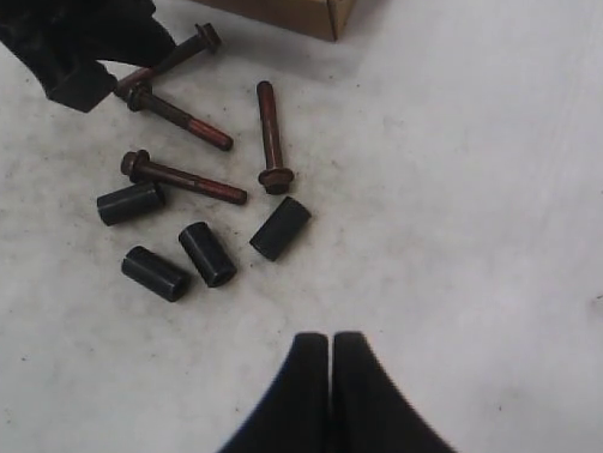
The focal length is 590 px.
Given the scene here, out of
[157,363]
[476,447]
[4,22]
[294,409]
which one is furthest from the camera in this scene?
[157,363]

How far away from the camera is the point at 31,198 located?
364 millimetres

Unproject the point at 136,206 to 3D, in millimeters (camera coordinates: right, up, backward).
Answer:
(-93, 11, -337)

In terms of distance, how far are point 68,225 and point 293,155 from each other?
0.454 ft

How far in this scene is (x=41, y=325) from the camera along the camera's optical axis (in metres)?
0.337

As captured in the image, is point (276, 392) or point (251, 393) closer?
point (276, 392)

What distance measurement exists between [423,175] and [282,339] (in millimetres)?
122

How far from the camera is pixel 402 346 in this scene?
12.06 inches

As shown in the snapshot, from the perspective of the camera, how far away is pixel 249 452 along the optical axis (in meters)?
0.075

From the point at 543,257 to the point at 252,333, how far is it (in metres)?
0.162

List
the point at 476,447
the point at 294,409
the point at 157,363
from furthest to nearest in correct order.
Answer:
the point at 157,363 > the point at 476,447 > the point at 294,409

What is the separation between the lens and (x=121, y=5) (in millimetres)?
264

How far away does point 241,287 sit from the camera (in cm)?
32.9

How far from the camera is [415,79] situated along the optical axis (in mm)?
354

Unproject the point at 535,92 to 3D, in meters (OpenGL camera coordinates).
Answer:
(0.138, 0.079, -0.341)

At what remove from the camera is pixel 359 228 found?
33.0 centimetres

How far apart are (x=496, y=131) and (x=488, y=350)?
0.414 ft

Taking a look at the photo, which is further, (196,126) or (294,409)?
(196,126)

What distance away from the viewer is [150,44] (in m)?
0.306

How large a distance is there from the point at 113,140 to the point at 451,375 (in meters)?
0.242

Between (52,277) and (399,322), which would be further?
(52,277)

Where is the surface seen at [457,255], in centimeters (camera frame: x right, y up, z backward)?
(8.5, -1.6, -31.7)

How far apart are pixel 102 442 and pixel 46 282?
0.096 m
